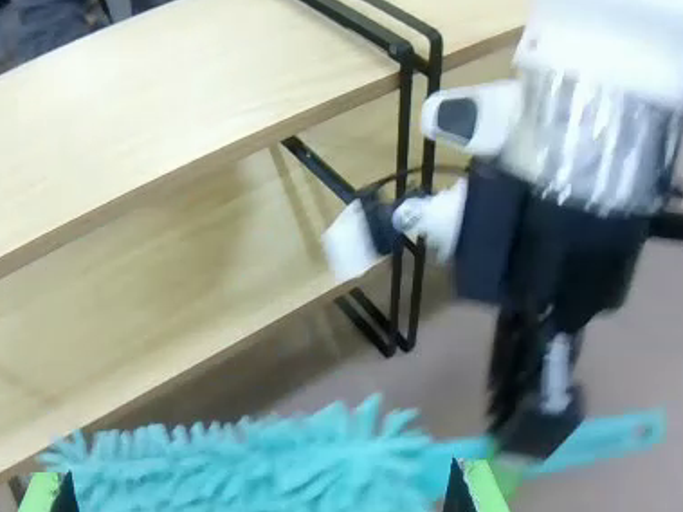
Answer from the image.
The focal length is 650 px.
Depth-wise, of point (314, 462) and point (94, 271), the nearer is point (314, 462).
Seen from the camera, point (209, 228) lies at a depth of 58.6 centimetres.
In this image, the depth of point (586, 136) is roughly 25.9 centimetres.
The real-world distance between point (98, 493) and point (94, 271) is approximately 22.5 centimetres.
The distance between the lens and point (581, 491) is 57.3 centimetres.
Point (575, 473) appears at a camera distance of 58.4 centimetres.
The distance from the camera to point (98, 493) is 39.5 centimetres.
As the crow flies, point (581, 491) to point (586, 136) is 43.5 centimetres.
